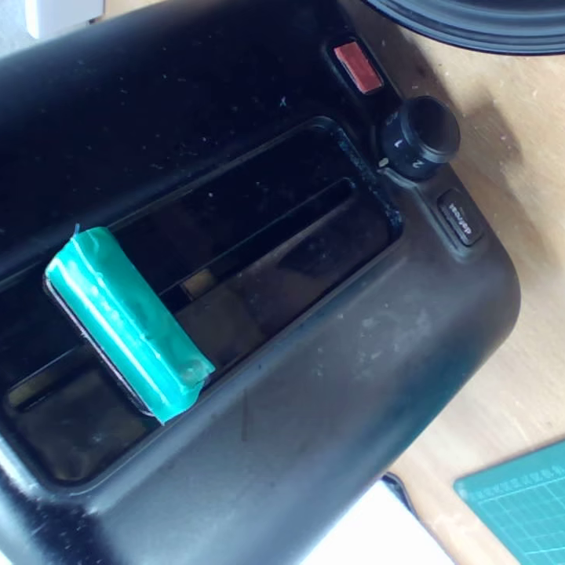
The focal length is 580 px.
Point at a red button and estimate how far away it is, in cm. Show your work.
Location: (350, 53)
Endpoints: (344, 45), (373, 90)
Apparent span = sqrt((373 - 344)**2 + (90 - 45)**2) = 54 px
Physical span ~ 2.3 cm
Distance from the camera = focal length * physical span / apparent span = 580 * 2.3 / 54 = 24.7 cm
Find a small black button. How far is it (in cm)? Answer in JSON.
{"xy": [465, 228], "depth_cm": 25.6}
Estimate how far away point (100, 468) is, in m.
0.164
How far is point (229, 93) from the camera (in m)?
0.217
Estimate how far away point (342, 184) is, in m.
0.233
